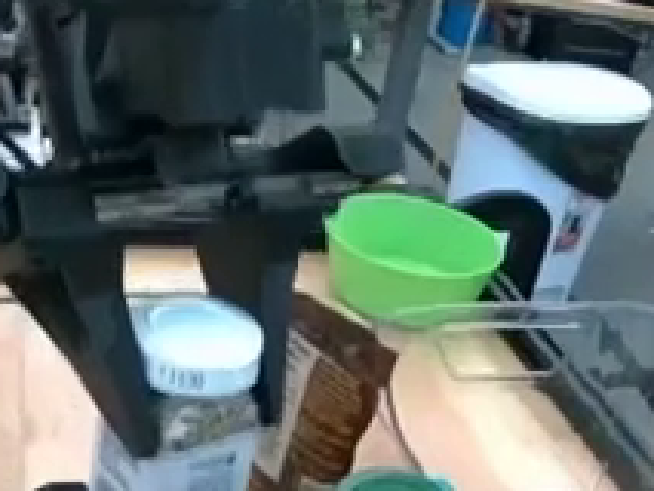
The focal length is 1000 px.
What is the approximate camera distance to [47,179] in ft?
0.94

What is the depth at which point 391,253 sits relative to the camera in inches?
26.85

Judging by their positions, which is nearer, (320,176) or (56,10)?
(56,10)

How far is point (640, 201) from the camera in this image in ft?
11.07

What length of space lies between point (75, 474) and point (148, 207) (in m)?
0.20

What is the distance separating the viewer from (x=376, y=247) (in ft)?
2.23

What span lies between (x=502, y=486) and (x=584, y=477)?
0.164ft

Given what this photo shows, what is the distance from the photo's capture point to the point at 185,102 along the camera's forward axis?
0.28 meters

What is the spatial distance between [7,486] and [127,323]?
0.589 feet

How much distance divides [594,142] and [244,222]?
1914 millimetres

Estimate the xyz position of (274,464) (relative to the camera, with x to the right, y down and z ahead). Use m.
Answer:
(-0.021, 0.088, 0.392)

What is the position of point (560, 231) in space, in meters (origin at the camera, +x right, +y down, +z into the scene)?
(0.523, -0.027, 2.239)

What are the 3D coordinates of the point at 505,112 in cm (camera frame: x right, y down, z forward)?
(37.6, -27.7, 213.6)

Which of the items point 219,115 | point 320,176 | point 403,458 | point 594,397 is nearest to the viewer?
point 219,115

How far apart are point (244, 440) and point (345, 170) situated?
97 mm

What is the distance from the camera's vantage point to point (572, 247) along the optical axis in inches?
90.49

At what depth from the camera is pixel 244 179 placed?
32.3 centimetres

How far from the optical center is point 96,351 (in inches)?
11.57

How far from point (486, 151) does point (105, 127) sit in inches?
78.03

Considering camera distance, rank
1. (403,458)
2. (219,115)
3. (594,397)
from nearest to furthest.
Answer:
1. (219,115)
2. (403,458)
3. (594,397)

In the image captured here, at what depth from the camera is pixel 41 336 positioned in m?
0.55

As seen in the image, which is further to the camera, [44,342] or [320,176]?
[44,342]
